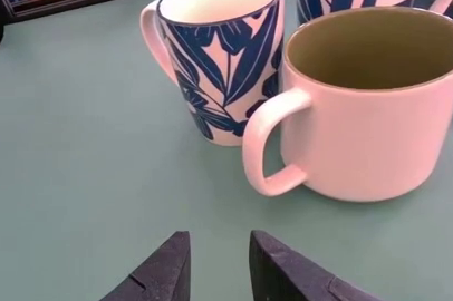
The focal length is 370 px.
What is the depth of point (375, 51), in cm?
23.7
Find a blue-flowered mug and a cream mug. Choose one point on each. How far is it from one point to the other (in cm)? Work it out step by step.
Blue-flowered mug: pixel (211, 29), depth ≈ 21.6 cm
Cream mug: pixel (377, 61), depth ≈ 24.1 cm
Gap across the image ≈ 11.2 cm
Depth gap = 24.1 - 21.6 = 2.5 cm
Straight-line distance = √(gap across the image² + depth gap²) = √(11.2² + 2.5²) = 11.5 cm
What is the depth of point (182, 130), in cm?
32.0
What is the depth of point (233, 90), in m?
0.249
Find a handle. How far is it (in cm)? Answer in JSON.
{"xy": [292, 100], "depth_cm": 19.0}
